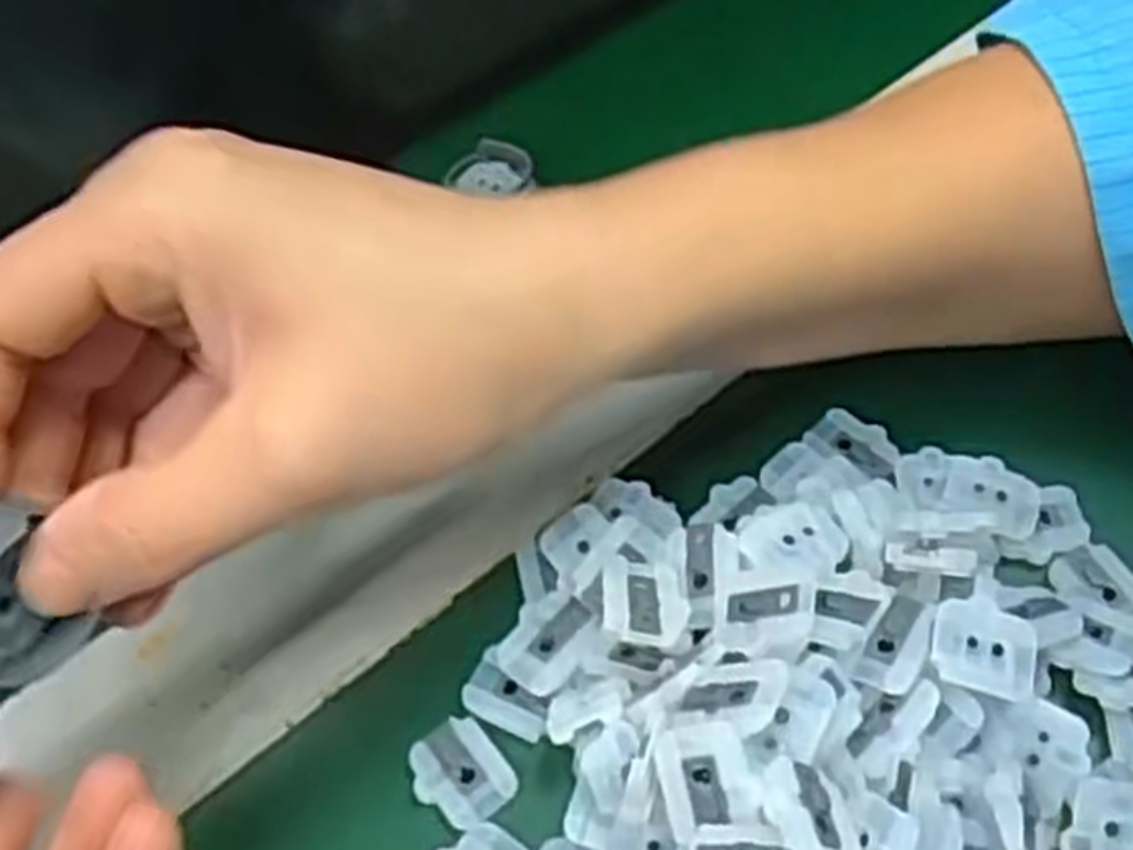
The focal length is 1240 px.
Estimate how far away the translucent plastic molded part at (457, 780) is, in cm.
25.5
